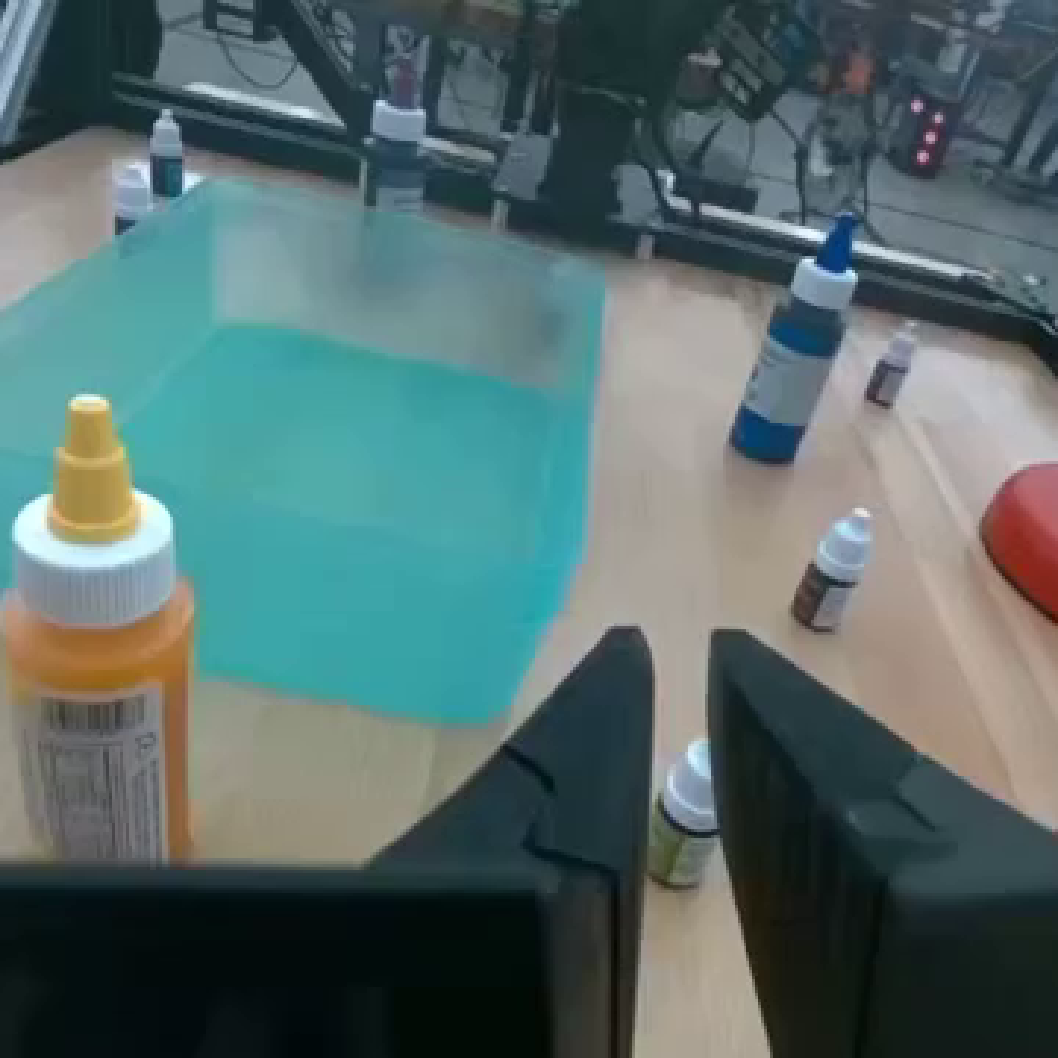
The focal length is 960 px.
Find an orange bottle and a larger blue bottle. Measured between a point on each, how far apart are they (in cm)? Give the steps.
Orange bottle: at (95, 615), depth ≈ 16.6 cm
Larger blue bottle: at (806, 321), depth ≈ 43.1 cm
Difference across the image ≈ 21.7 cm
Depth difference = 43.1 - 16.6 = 26.5 cm
Distance = sqrt(difference across the image^2 + depth difference^2) = sqrt(21.7^2 + 26.5^2) = 34.3 cm
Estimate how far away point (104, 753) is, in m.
0.182
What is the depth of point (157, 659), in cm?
17.5
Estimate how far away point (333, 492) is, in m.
0.361
